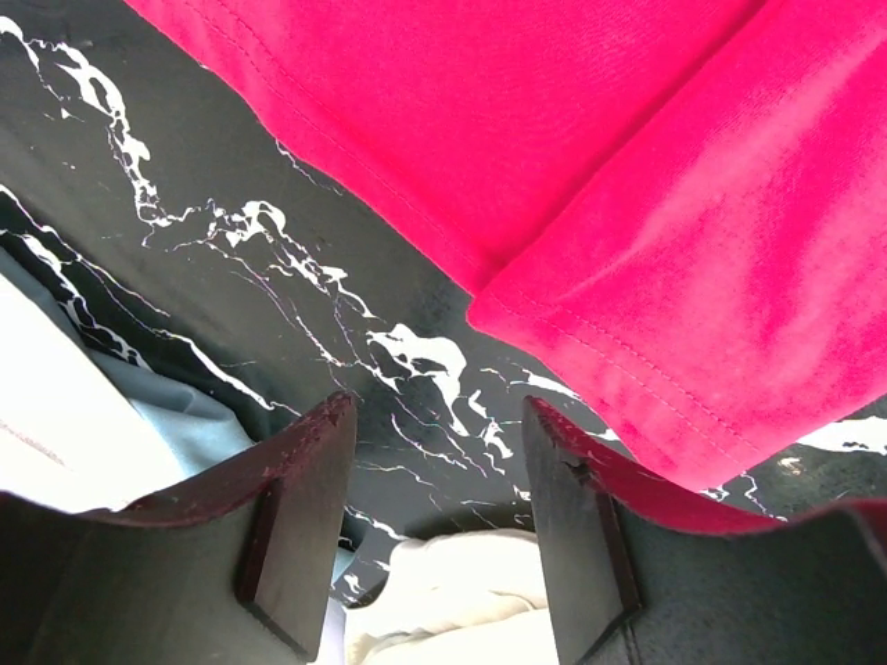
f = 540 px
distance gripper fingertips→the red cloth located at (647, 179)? ~8 centimetres
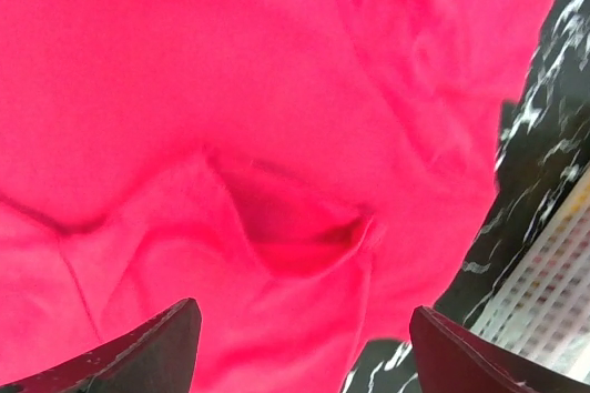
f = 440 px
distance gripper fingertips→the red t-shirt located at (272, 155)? ~12 centimetres
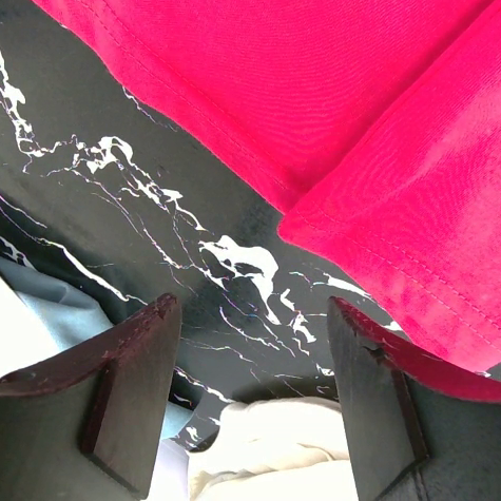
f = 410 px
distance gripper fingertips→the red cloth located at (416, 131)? ~8 centimetres
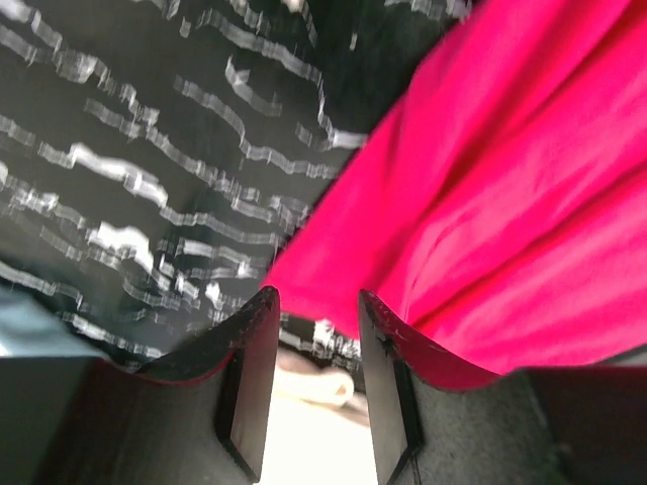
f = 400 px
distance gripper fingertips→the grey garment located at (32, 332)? ~27 centimetres
